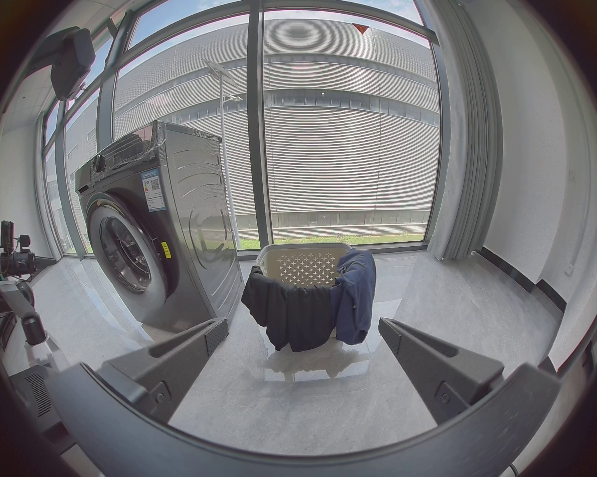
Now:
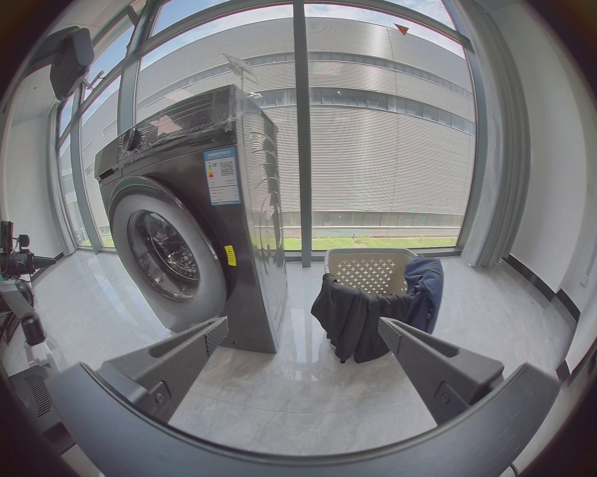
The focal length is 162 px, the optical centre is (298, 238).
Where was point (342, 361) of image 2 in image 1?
[277, 348]
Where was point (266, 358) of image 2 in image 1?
[216, 345]
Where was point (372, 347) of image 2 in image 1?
[303, 337]
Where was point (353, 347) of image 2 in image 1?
[281, 335]
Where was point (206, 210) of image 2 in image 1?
[147, 215]
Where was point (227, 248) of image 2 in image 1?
[162, 244]
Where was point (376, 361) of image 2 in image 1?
[314, 351]
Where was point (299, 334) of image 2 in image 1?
[248, 325]
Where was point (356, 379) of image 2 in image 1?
[294, 367]
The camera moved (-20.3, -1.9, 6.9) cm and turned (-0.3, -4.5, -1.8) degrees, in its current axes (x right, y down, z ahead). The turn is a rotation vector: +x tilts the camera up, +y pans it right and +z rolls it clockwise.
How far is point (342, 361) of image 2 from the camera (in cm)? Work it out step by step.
Match in image 1: (277, 348)
Lens distortion: too large to triangulate
Depth by eye ≈ 46.3 cm
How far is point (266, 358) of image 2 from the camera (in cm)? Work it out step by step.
Match in image 1: (216, 345)
Lens distortion: too large to triangulate
Depth by eye ≈ 55.3 cm
